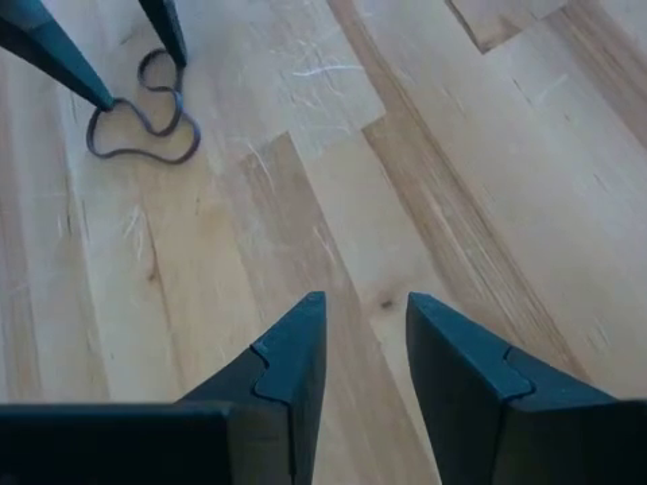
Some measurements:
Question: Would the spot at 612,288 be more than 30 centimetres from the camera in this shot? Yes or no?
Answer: No.

